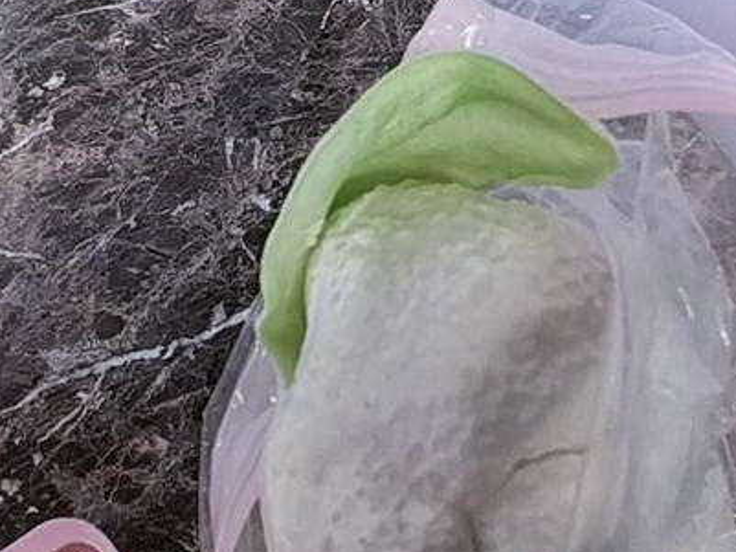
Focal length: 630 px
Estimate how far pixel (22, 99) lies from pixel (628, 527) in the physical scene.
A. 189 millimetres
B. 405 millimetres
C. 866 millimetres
B.
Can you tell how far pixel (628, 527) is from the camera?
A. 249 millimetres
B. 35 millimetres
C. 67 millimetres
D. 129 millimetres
C.
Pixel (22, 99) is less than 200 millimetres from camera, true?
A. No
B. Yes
A.
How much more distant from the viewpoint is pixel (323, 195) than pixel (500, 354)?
22 millimetres
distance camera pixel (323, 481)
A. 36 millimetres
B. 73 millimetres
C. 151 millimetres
B.
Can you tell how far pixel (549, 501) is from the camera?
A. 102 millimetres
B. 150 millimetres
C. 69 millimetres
C.
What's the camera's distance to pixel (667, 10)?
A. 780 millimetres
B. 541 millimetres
B.
